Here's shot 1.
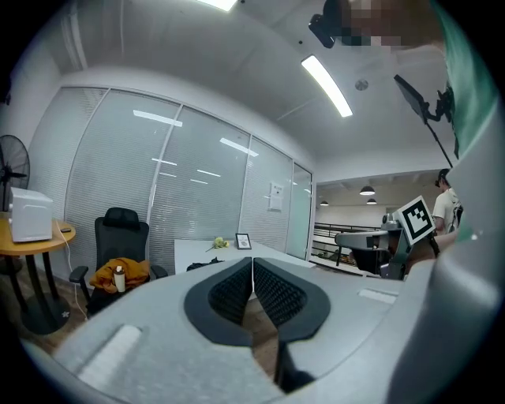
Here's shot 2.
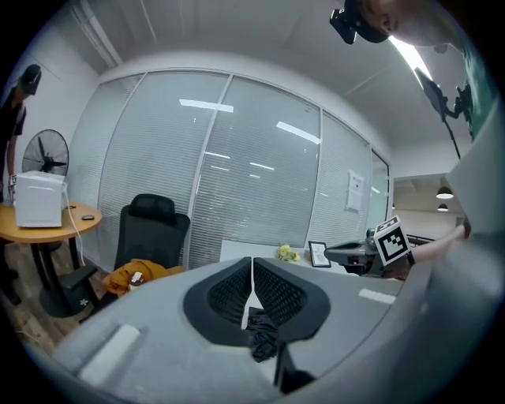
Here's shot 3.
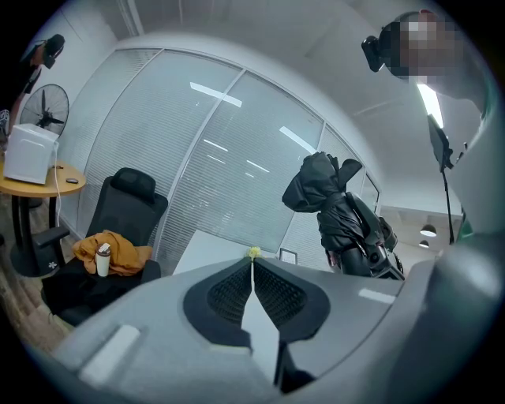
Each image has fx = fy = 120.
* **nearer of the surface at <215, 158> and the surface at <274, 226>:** surface at <215, 158>
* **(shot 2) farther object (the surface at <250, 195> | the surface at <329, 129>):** surface at <329, 129>
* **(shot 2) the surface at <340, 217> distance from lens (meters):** 1.20
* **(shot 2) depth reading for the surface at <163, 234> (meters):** 0.70
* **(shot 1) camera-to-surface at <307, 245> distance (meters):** 2.73
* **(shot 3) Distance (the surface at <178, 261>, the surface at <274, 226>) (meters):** 0.94
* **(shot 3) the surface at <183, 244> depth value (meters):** 0.90
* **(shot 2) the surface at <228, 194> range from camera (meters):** 0.96
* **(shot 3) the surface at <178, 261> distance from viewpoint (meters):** 0.89
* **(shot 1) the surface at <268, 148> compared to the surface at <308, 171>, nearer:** surface at <268, 148>
